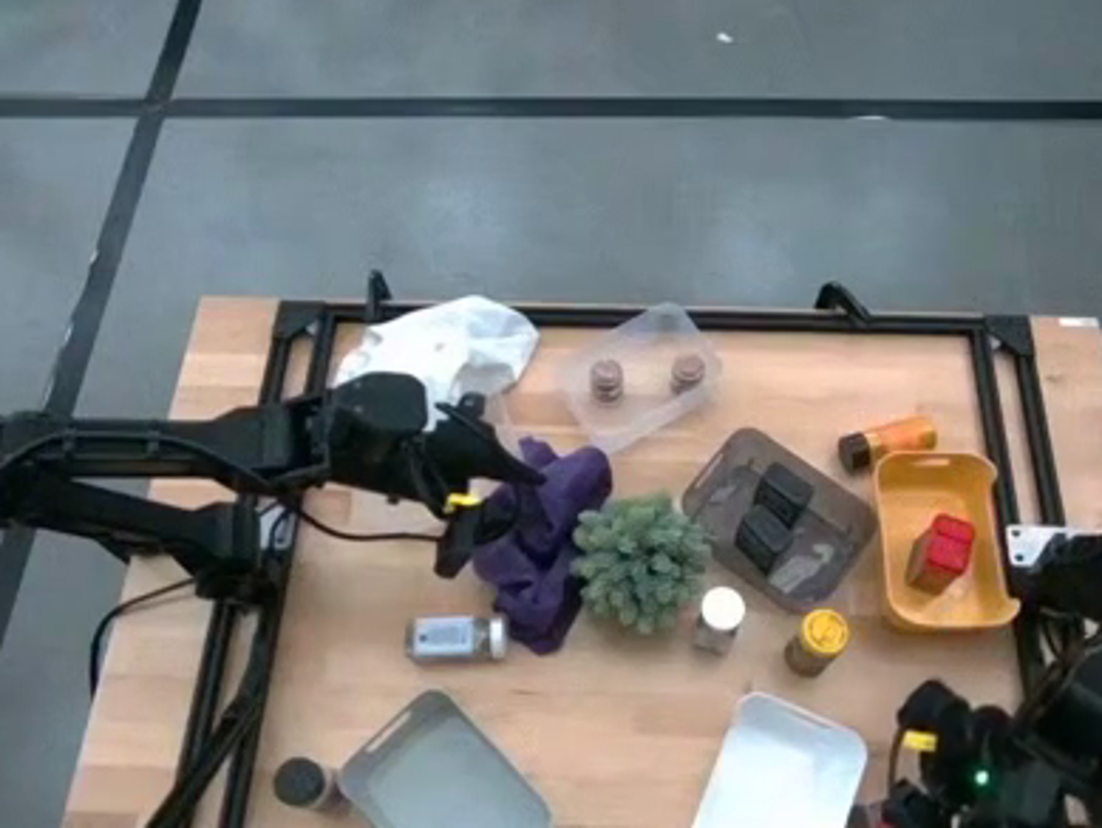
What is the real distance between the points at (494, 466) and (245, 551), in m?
0.277
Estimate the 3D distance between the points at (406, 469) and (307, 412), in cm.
9.9
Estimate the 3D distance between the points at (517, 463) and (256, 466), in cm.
24.1
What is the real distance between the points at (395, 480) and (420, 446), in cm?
3.9
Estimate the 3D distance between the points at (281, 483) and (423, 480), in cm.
11.9
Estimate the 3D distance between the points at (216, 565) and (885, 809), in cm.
67.3
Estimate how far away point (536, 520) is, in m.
0.868
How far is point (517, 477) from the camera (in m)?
0.895
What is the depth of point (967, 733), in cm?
78.9
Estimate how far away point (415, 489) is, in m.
0.818
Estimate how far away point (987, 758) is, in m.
0.753
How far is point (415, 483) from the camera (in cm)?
81.5
